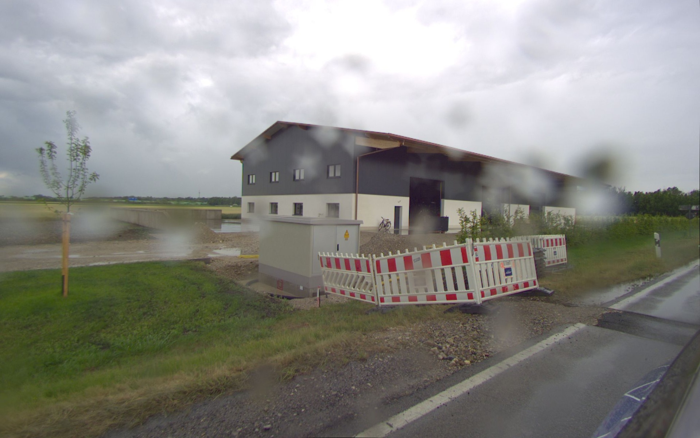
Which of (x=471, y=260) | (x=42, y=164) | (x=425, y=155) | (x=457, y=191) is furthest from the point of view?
(x=457, y=191)

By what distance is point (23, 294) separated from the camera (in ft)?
25.0

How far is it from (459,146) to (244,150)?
26.8 m

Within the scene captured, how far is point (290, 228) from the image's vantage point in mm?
11079

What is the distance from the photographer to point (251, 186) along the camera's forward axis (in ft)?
149

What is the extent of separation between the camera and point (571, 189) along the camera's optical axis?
64112 mm

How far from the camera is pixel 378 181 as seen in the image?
3262 centimetres

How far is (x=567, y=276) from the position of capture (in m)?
9.57

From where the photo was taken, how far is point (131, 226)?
84.5ft

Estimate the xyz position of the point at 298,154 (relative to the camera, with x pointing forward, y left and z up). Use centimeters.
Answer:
(3713, 477, 591)

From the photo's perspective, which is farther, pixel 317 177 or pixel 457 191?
pixel 457 191

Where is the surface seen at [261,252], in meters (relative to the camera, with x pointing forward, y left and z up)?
(12.49, 2.87, -1.26)

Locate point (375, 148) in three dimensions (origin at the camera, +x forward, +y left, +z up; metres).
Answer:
(32.19, -2.66, 5.69)

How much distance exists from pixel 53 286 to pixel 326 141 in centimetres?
2698

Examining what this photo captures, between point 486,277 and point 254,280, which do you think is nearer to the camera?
point 486,277

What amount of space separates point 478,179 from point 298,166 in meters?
21.9

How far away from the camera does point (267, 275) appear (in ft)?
40.1

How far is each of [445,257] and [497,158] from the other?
112 ft

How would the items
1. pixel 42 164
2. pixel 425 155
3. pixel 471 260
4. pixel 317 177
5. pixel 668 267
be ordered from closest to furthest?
pixel 471 260
pixel 42 164
pixel 668 267
pixel 317 177
pixel 425 155

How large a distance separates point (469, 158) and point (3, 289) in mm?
36836

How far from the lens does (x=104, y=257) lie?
42.7 feet

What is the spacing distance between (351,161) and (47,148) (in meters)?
24.5
